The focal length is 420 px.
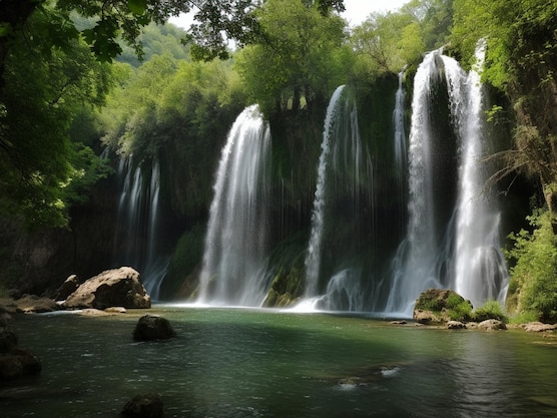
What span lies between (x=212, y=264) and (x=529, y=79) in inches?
912

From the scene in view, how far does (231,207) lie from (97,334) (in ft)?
65.3

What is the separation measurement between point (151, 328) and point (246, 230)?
65.6ft

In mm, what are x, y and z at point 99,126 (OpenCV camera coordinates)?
(-17005, -7818, 40344)

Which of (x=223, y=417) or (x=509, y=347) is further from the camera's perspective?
(x=509, y=347)

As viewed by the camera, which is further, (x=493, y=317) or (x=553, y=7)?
(x=493, y=317)

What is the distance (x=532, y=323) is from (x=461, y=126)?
11285 mm

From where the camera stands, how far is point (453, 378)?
20.9 ft

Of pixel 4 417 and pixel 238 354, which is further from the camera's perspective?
pixel 238 354

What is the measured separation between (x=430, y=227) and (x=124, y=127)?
29853 mm

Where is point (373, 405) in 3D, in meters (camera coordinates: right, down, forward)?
(1.15, 2.38, 5.05)

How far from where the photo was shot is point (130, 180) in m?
37.5

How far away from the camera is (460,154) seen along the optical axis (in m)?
20.9

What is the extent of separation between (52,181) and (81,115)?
3070 centimetres

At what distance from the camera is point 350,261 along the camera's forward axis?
25065 millimetres

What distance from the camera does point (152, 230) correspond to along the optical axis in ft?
120

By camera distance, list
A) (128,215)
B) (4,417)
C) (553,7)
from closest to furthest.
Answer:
(4,417), (553,7), (128,215)

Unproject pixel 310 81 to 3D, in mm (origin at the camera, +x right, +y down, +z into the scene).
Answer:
(2100, -8423, 27689)

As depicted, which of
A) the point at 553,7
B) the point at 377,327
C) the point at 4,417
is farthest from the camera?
the point at 377,327

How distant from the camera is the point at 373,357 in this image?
321 inches

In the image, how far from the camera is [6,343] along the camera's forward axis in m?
7.33

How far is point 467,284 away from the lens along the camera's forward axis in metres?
18.2

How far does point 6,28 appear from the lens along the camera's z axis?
266 cm
